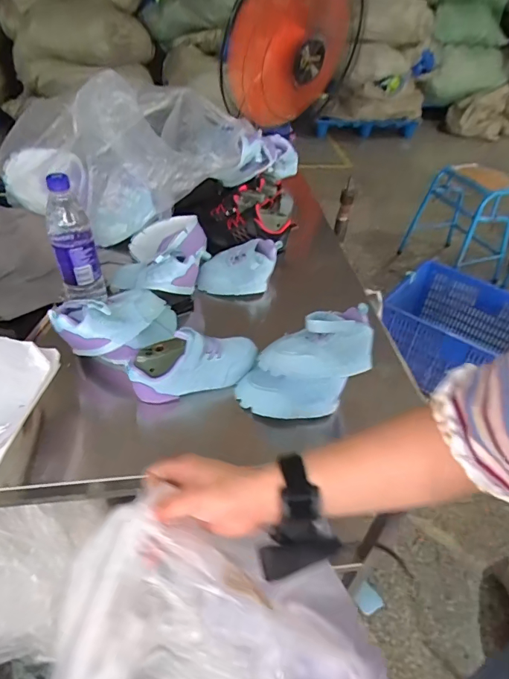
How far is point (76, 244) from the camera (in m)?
0.643
